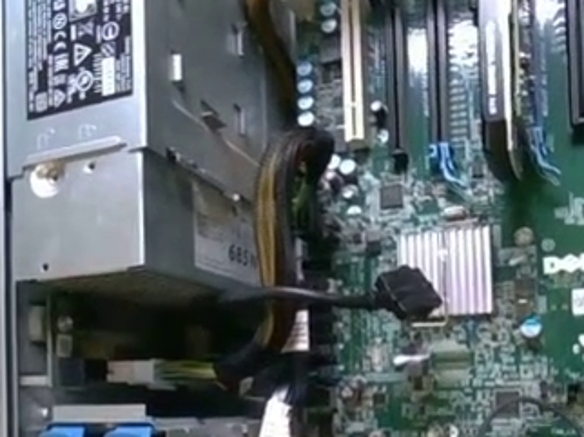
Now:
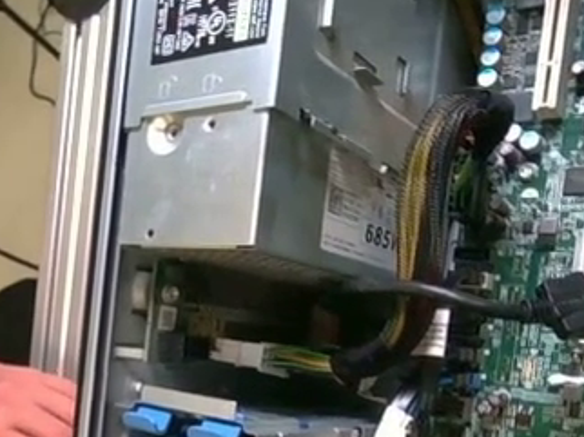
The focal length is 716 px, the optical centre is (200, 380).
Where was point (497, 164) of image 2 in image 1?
[325, 188]
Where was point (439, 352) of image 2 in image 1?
[304, 347]
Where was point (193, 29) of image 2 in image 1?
[63, 88]
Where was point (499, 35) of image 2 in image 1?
[310, 84]
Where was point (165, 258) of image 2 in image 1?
[57, 291]
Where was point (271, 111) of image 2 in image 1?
[144, 151]
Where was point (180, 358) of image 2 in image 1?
[82, 379]
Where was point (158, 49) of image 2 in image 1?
[32, 106]
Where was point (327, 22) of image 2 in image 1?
[177, 77]
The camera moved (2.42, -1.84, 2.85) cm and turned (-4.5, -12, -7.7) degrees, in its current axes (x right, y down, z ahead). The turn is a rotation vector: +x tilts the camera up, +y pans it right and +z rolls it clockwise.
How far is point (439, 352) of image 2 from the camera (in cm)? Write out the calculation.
In image 1: (304, 347)
Lens distortion: small
With the camera's turn undone = (304, 347) rotated by (4.5, 12, 7.7) degrees = (473, 313)
Parallax in y = 313 - 352 = -39 px
Pixels from centre = 313 - 380 = -67 px
Depth = (focal length * move down - pixels from centre * move ahead) / parallax = (716 * (-1.84) - (-67) * 2.85) / (-39) = (-1317.44 - (-190.95)) / (-39) = -1126.49 / (-39) = 28.9 cm
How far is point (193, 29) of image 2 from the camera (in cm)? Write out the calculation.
In image 1: (63, 88)
Lens distortion: small
With the camera's turn undone = (63, 88) rotated by (4.5, 12, 7.7) degrees = (257, 18)
Parallax in x = 257 - 193 = 64 px
Pixels from centre = 257 - 200 = 57 px
Depth = (focal length * move right - pixels from centre * move ahead) / parallax = (716 * 2.42 - 57 * 2.85) / 64 = (1732.72 - 162.45) / 64 = 1570.27 / 64 = 24.5 cm
